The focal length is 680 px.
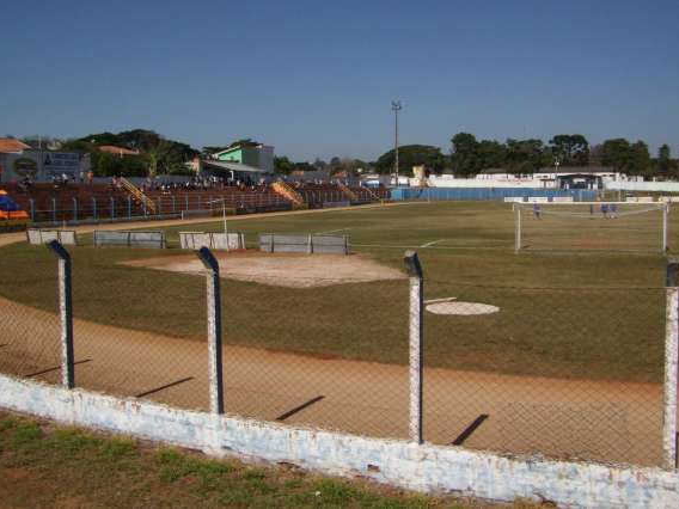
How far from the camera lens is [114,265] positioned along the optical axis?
2384cm

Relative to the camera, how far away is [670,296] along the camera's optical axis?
572cm

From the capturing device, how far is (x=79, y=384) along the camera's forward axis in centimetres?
935

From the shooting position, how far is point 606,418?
7.95 metres

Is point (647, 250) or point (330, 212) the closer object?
point (647, 250)

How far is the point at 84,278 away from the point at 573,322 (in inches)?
556

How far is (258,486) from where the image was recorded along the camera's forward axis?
20.6 feet

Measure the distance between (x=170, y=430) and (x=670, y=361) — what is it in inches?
193

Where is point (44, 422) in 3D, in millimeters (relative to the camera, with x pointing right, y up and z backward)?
(-3498, -1994, -7978)

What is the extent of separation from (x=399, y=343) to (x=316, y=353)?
60.3 inches

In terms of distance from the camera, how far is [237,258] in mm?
26612

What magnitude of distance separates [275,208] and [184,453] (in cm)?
7120

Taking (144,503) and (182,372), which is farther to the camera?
(182,372)

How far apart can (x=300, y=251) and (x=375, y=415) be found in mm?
20185

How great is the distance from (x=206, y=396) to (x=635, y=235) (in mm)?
33775

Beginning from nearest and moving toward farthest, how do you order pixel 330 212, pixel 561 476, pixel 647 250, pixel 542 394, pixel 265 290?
pixel 561 476
pixel 542 394
pixel 265 290
pixel 647 250
pixel 330 212

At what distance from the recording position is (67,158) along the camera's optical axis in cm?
5884

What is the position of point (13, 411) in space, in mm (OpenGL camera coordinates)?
(-4043, -1951, -8332)

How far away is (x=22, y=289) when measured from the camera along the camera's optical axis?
716 inches

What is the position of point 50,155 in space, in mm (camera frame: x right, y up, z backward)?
(-24705, 8439, -57532)

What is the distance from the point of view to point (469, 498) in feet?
19.8

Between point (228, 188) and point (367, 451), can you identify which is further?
point (228, 188)

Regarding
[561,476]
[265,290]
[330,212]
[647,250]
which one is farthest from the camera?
[330,212]
